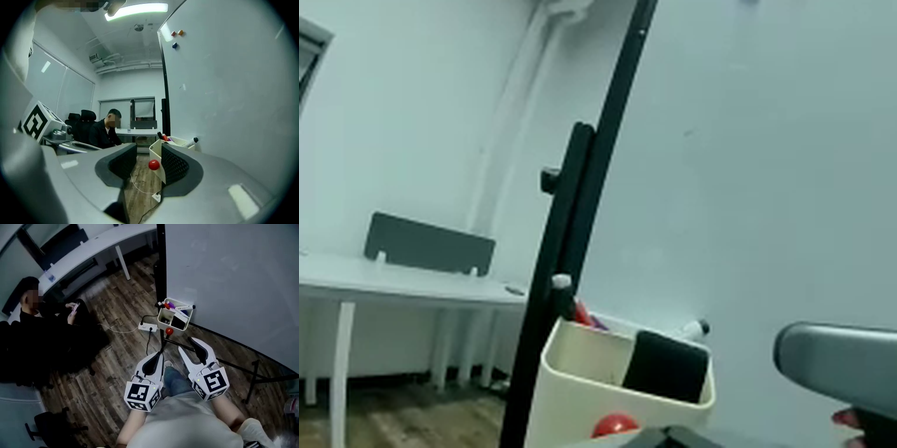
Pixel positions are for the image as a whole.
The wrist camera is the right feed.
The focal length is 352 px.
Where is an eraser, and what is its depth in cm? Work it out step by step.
Location: (668, 362)
Endpoints: (632, 357), (704, 379)
Size in the image = sqrt((704 - 632)^2 + (379 - 357)^2) = 75 px
Real size ≈ 5.2 cm
Distance = focal length * real size / size in the image = 352 * 5.2 / 75 = 24.4 cm
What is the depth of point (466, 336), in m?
2.19
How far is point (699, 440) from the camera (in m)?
0.10
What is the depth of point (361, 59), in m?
1.34
